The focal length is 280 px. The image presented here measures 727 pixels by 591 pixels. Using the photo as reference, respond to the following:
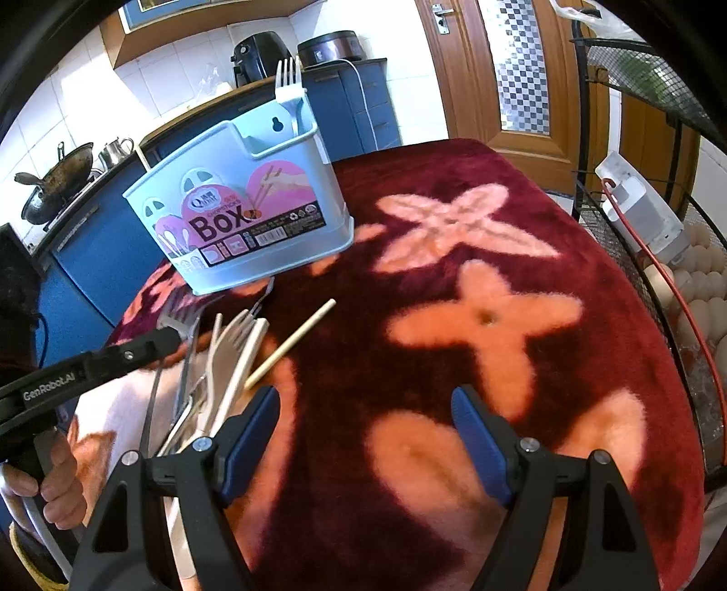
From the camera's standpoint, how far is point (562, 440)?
89 millimetres

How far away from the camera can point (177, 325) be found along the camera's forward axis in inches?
6.16

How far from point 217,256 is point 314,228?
9.6 cm

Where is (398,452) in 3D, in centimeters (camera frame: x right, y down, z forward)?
(1.5, 5.9, 11.0)

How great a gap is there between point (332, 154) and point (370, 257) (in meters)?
1.028

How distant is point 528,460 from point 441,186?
0.279 m

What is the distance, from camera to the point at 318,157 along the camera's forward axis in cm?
18.3

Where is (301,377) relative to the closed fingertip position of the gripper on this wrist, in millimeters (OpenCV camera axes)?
(-36, -2, 21)

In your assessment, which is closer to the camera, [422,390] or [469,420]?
[469,420]

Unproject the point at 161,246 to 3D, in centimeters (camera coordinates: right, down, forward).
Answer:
(-20.3, -6.9, 21.9)

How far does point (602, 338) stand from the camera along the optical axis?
0.108 m

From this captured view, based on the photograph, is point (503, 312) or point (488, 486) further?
point (503, 312)

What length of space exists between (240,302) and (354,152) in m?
1.160

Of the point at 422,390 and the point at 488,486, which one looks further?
the point at 422,390

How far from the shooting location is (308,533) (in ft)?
0.304

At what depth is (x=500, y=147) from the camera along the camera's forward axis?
111.3 cm

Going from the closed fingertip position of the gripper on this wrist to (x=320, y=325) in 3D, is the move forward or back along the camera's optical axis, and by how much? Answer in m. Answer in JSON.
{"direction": "forward", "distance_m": 0.044}

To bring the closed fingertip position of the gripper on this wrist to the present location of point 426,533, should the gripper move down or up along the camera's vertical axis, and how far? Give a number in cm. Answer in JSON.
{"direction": "down", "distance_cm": 4.9}

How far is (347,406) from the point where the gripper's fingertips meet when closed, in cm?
1.2

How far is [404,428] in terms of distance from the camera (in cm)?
11.7

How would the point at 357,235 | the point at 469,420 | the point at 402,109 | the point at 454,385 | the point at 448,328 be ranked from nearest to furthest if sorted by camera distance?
the point at 469,420 → the point at 454,385 → the point at 448,328 → the point at 357,235 → the point at 402,109

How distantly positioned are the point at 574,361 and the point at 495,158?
30.5cm

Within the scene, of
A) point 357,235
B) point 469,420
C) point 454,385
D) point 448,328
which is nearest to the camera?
point 469,420

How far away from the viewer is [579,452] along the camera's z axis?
3.25 inches

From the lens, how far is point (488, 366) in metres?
0.123

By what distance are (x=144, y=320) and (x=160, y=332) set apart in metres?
0.187

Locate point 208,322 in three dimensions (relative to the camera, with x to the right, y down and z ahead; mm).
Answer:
(-135, 5, 214)
